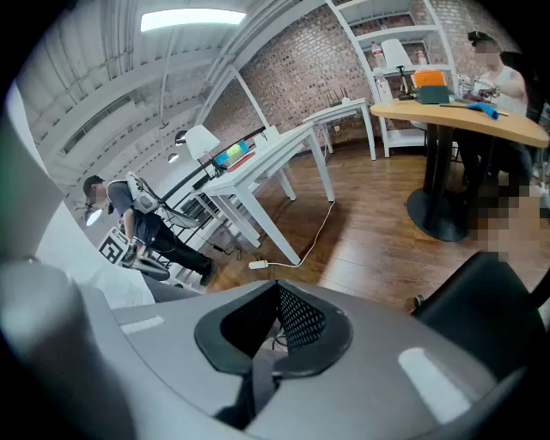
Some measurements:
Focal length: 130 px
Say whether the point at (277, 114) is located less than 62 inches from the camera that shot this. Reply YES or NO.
NO
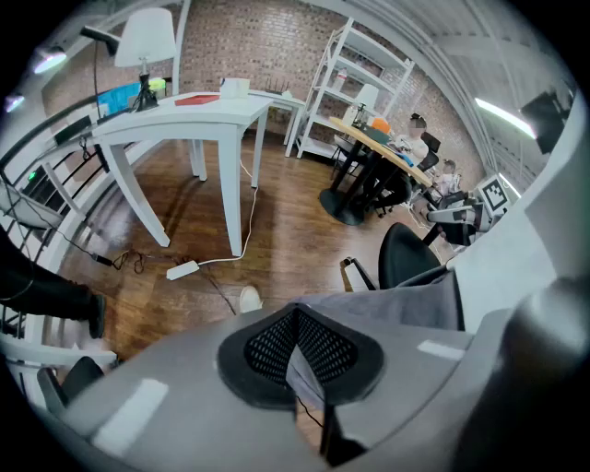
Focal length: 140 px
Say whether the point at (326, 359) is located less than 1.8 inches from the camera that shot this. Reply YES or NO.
NO
